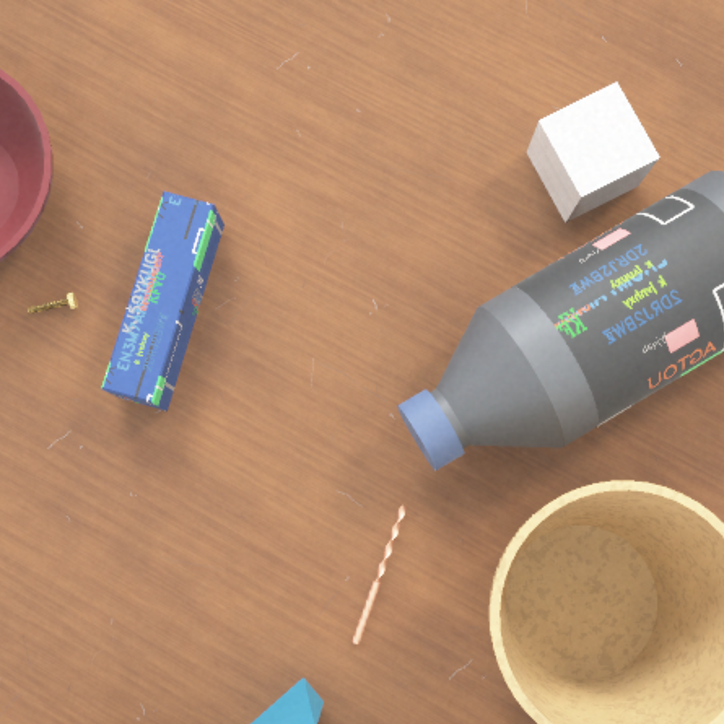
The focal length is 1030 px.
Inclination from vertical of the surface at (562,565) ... 90°
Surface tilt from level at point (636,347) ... 26°
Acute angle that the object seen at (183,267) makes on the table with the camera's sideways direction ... 74°
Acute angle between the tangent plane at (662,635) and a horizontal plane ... 79°
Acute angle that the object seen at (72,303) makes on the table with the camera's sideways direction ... 13°
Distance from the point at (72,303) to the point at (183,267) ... 2.3 inches
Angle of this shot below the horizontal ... 81°
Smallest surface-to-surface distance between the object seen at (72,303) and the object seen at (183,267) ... 1.1 inches
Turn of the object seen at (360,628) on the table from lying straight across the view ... 70°
